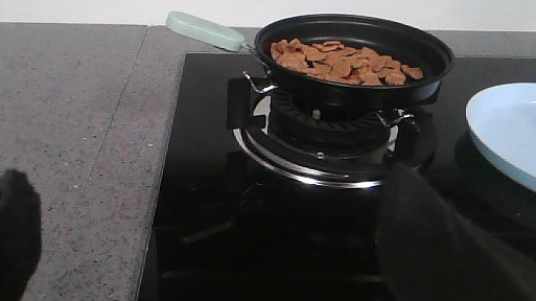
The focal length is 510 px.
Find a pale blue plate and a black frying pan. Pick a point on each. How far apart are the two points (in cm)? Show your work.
Pale blue plate: pixel (511, 118), depth ≈ 48.8 cm
Black frying pan: pixel (412, 45), depth ≈ 47.7 cm
Difference in the image plane ≈ 11.9 cm
Depth difference = 48.8 - 47.7 = 1.1 cm
Straight-line distance = sqrt(difference in the image plane^2 + depth difference^2) = sqrt(11.9^2 + 1.1^2) = 12.0 cm
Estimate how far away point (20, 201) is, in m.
0.090
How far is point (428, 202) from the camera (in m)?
0.091
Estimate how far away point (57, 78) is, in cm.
57.5
